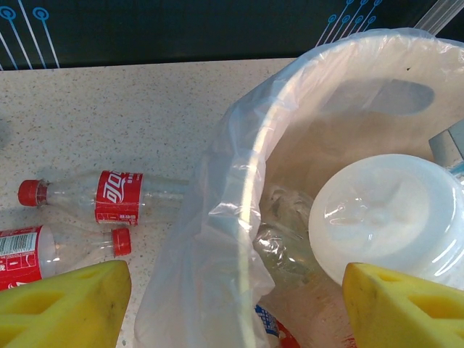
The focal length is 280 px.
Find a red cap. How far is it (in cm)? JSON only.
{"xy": [121, 235], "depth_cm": 31.2}
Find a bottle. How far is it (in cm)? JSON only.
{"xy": [109, 197], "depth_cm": 30.6}
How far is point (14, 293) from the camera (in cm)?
6.8
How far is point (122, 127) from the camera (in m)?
0.418
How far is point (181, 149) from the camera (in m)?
0.427
